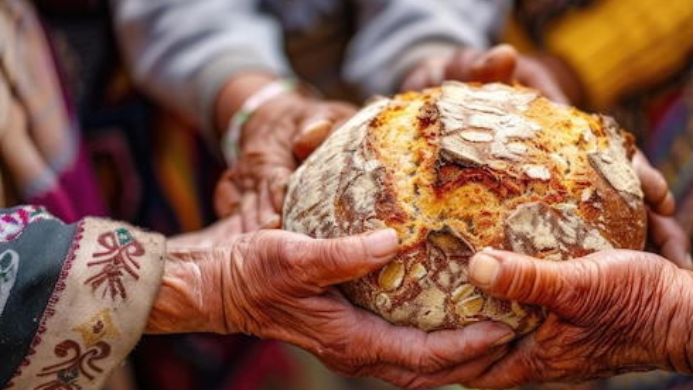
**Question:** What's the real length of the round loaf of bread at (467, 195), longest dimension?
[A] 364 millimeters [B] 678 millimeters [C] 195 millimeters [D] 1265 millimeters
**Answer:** [C] 195 millimeters

